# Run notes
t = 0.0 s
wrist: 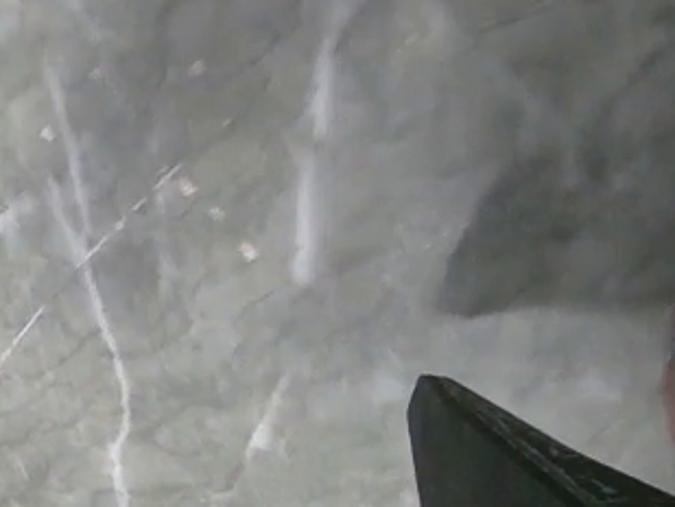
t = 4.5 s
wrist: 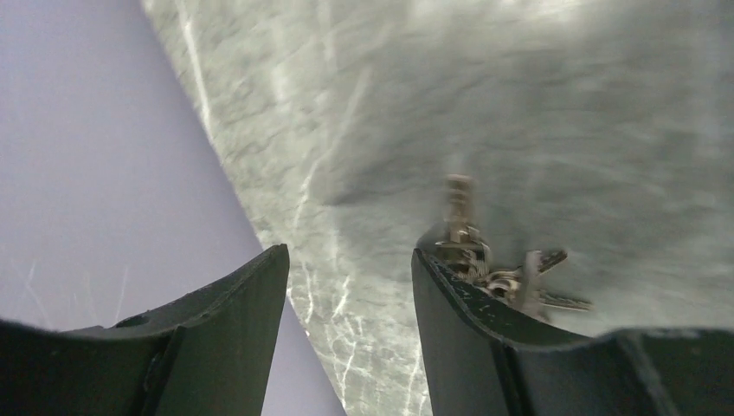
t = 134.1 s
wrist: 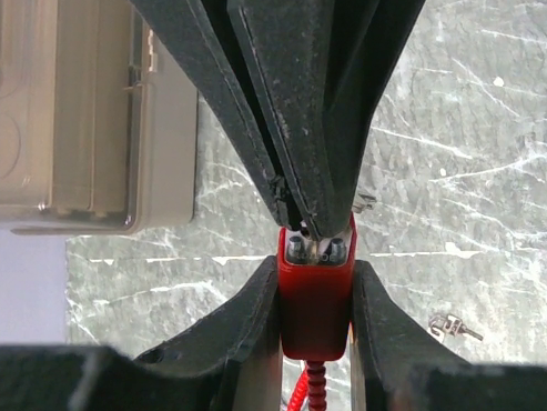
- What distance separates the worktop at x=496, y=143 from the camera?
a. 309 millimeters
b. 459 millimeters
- b
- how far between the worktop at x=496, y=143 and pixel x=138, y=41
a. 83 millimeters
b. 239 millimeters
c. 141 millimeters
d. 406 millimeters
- d
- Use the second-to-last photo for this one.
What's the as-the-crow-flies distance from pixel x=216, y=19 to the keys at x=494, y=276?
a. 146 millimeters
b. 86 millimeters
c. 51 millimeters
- a
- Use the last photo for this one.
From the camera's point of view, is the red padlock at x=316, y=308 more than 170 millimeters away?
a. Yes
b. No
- b
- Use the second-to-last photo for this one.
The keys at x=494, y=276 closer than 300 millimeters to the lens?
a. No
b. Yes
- b
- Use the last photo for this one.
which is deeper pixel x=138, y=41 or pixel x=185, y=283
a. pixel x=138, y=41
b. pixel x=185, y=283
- b
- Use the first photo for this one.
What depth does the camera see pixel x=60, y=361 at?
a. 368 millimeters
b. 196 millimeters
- b
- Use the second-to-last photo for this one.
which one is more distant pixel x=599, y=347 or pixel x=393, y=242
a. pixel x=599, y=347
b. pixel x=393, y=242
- b
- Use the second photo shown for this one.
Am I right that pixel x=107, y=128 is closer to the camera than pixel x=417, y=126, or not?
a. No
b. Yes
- a
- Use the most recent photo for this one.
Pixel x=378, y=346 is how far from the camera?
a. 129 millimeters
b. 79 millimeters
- b
